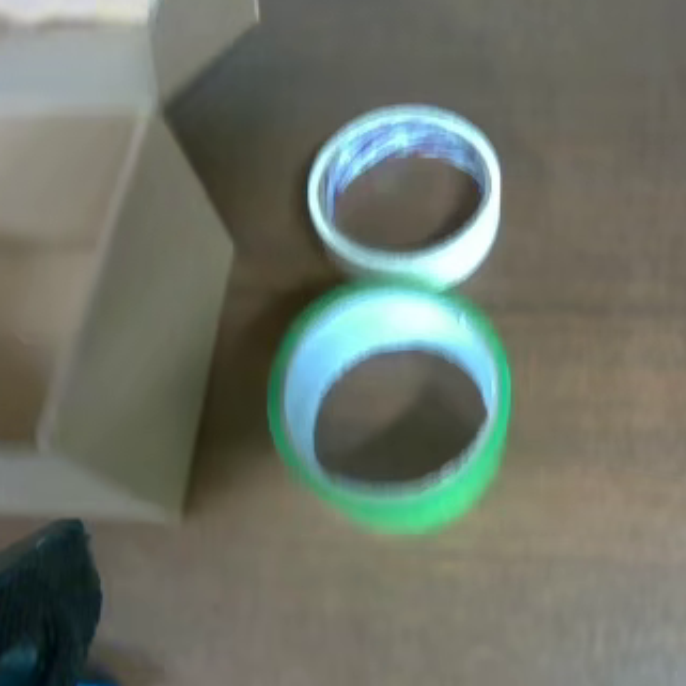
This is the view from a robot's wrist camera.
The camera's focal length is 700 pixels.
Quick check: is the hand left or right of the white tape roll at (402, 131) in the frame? right
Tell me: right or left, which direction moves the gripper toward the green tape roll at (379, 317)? left
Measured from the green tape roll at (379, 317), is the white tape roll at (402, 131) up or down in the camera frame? up
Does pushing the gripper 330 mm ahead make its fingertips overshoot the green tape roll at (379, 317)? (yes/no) yes
